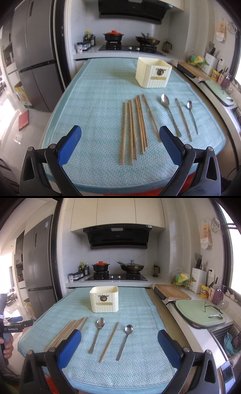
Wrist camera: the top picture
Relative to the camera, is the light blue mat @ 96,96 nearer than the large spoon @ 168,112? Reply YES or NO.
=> NO
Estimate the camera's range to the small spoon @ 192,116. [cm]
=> 31.4 centimetres
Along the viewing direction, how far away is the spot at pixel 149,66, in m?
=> 0.377 metres
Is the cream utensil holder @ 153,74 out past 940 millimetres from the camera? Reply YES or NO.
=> NO
